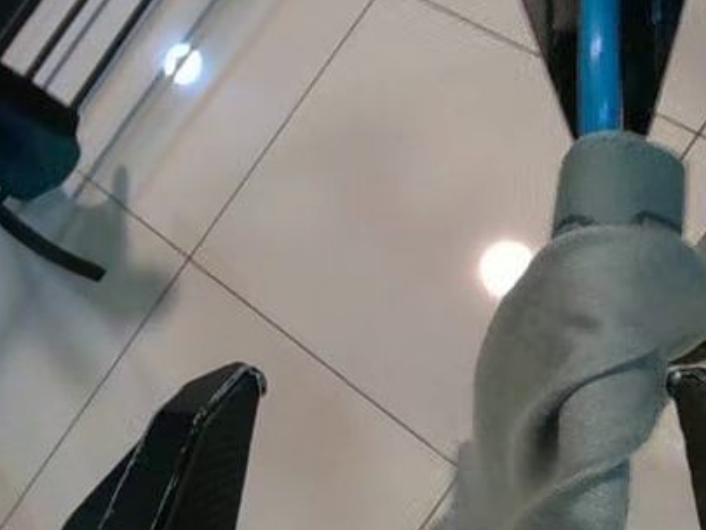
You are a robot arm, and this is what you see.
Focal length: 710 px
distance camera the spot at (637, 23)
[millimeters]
about 136 millimeters
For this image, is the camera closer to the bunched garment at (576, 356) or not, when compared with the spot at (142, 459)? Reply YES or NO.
NO
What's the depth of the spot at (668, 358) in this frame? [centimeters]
about 11.4 centimeters
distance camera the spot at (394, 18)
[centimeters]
about 104.3 centimeters
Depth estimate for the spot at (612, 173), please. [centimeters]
about 11.7 centimeters
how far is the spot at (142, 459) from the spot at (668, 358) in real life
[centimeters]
about 8.4 centimeters
